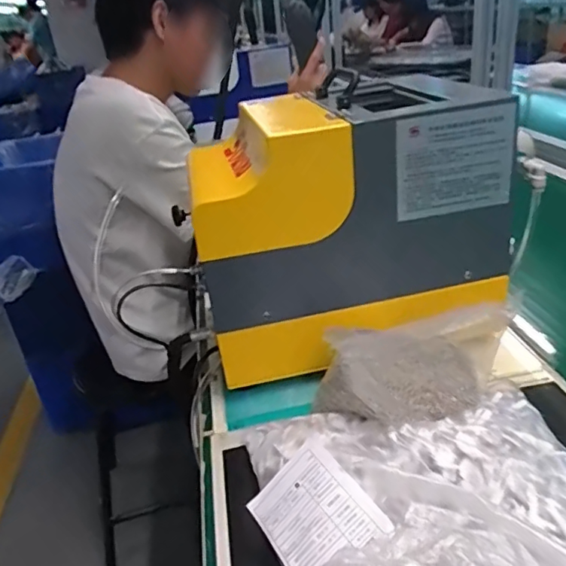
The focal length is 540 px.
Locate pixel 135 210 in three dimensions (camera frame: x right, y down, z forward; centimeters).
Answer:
(-24.7, -12.2, 91.5)

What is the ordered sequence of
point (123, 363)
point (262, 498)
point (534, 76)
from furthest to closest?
point (534, 76) > point (123, 363) > point (262, 498)

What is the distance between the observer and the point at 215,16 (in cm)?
102.8

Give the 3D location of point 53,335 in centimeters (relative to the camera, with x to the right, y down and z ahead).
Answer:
(-61.6, 14.1, 146.3)

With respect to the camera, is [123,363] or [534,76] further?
[534,76]

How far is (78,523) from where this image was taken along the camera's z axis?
1569mm

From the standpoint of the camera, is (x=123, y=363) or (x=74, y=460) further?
(x=74, y=460)

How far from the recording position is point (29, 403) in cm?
164.2

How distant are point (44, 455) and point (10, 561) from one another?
0.975 ft

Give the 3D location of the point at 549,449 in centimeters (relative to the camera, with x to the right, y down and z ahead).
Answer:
(22.1, 13.8, 45.2)

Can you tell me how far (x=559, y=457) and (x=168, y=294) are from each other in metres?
0.769

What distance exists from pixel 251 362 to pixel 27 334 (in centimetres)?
114.0

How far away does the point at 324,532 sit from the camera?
39.7 cm

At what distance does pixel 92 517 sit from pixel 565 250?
1426 mm

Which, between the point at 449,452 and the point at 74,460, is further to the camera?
the point at 74,460

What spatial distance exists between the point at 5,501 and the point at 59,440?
0.688ft

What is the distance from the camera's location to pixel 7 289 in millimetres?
1424

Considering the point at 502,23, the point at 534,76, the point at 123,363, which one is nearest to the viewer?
the point at 123,363

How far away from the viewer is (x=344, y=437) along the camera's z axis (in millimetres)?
485

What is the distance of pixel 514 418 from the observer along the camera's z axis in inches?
19.01

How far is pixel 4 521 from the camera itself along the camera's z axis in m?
1.534

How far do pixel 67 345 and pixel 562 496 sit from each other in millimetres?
1286

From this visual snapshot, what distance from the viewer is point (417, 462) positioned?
1.498ft
